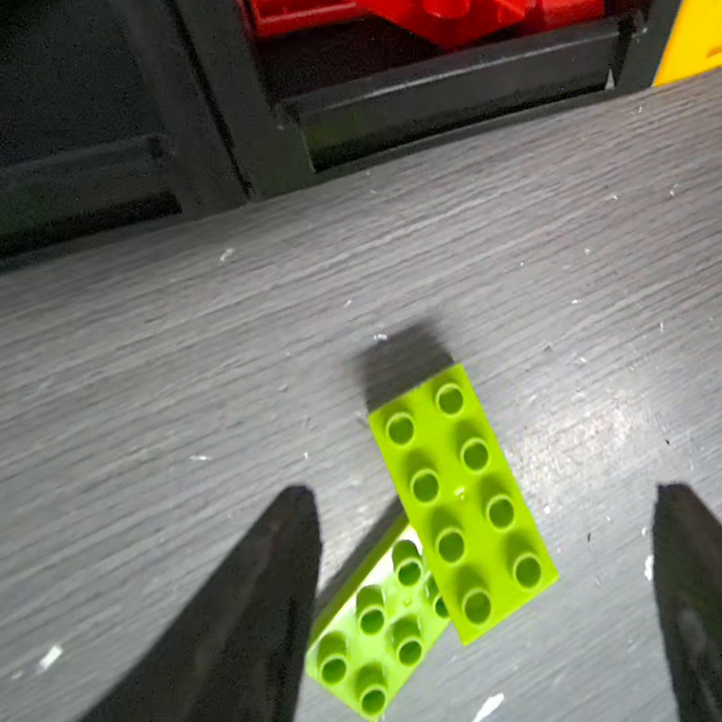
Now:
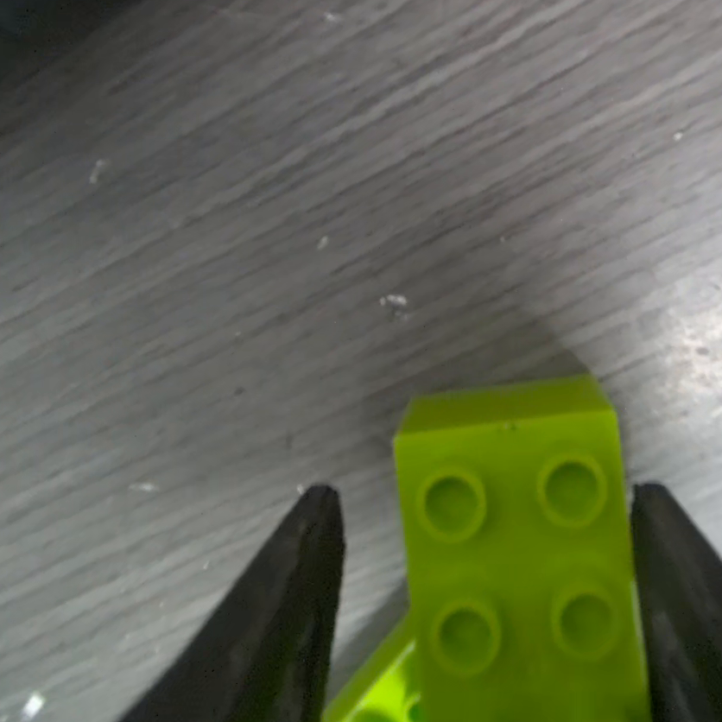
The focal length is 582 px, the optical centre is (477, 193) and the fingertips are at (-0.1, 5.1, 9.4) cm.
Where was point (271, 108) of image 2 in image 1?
[334, 231]
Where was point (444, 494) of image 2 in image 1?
[397, 427]
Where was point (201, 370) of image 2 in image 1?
[259, 376]
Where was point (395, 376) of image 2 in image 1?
[376, 381]
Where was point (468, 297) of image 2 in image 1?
[419, 336]
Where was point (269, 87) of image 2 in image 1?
[335, 220]
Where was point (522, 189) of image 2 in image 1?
[453, 282]
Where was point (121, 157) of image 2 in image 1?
[243, 248]
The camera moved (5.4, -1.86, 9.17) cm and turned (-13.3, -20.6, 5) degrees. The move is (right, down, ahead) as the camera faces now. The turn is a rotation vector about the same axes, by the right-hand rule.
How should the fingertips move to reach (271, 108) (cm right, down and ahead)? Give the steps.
Same point in image 1: (334, 231)
Lens distortion: small
Corrected for the turn = (334, 231) rotated by (13.3, 20.6, -5) degrees = (544, 97)
Parallax in x = 544 − 271 = 273 px
Pixels from centre = 544 − 477 = 67 px
Depth = (focal length × move right − pixels from centre × move ahead) / parallax = (582 × 5.4 − 67 × 9.17) / 273 = (3142.8 − 614.39) / 273 = 2528.41 / 273 = 9.3 cm
Right of the camera = (x − centre x) × depth / focal length = (271 − 477) × 9.3 / 582 = -3.3 cm
Down from the camera = (y − centre y) × depth / focal length = (108 − 193) × 9.3 / 582 = -1.4 cm
From the fingertips = (right, down, depth) − fingertips = (-3.3, -1.4, 9.3) − (-0.1, 5.1, 9.4) = (-3.2, -6.5, -0.1) cm
Between the fingers? no
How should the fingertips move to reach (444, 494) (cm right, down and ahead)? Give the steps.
Same point in image 1: (397, 427)
Lens distortion: small
Corrected for the turn = (397, 427) rotated by (13.3, 20.6, -5) degrees = (622, 280)
Parallax in y = 280 − 494 = -214 px
Pixels from centre = 280 − 193 = 87 px
Depth = (focal length × move down − pixels from centre × move ahead) / parallax = (582 × (-1.86) − 87 × 9.17) / (-214) = (-1082.52 − 797.79) / (-214) = -1880.31 / (-214) = 8.8 cm
Right of the camera ≈ -0.5 cm
Down from the camera ≈ 4.3 cm
From the fingertips = (right, down, depth) − fingertips = (-0.5, 4.3, 8.8) − (-0.1, 5.1, 9.4) = (-0.4, -0.8, -0.6) cm
Between the fingers? maybe
